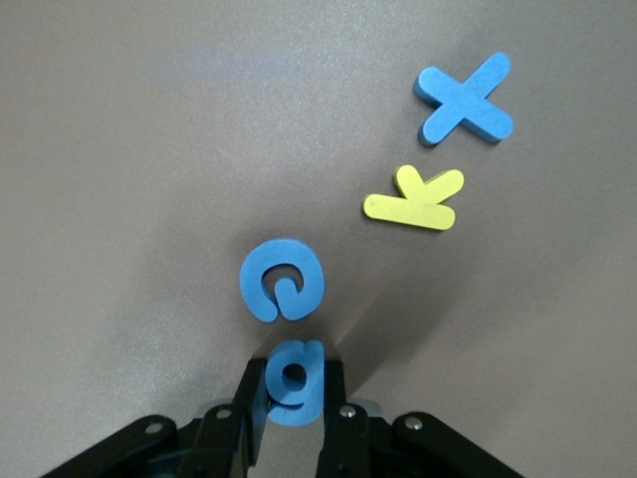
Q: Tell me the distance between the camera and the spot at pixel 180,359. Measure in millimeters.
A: Approx. 156 millimeters.
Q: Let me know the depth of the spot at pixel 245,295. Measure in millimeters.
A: Approx. 144 millimeters.
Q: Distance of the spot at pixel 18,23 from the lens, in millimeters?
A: Approx. 136 millimeters.
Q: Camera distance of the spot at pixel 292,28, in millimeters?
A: Approx. 136 millimeters.
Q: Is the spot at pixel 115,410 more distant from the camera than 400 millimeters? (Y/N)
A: N.
